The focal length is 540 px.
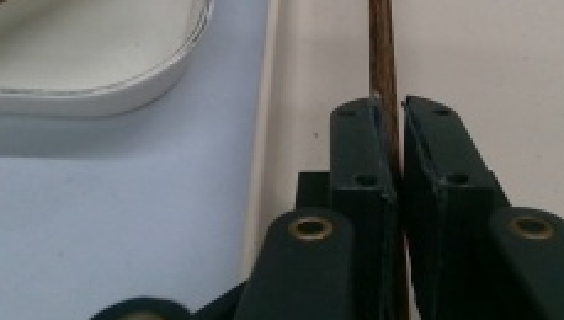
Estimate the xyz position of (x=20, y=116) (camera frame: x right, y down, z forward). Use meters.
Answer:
(-0.064, -0.011, 0.139)

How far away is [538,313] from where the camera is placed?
0.056m

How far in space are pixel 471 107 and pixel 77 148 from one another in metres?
0.103

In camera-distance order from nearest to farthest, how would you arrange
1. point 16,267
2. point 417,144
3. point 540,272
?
point 540,272
point 417,144
point 16,267

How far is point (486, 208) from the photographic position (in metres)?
0.074

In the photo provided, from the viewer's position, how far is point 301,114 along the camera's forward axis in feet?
0.460

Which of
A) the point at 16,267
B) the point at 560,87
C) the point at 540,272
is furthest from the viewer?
the point at 560,87

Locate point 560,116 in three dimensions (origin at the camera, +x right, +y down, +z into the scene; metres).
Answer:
(0.079, -0.012, 0.144)

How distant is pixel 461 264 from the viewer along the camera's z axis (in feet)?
0.251

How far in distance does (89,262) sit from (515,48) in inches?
5.15

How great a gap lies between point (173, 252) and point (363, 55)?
7.5 cm

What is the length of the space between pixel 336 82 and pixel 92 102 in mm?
62

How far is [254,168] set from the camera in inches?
4.82

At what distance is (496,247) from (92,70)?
11.6cm

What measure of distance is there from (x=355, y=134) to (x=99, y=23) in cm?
9.6

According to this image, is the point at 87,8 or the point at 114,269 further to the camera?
the point at 87,8

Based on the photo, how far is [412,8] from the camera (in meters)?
0.163

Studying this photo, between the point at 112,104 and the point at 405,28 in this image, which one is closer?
the point at 112,104

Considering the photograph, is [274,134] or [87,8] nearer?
[274,134]

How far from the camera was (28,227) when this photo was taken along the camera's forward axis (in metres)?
0.125

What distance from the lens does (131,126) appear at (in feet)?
0.456

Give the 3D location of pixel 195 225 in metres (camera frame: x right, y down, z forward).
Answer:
(-0.019, 0.015, 0.126)

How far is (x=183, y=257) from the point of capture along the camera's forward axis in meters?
0.122
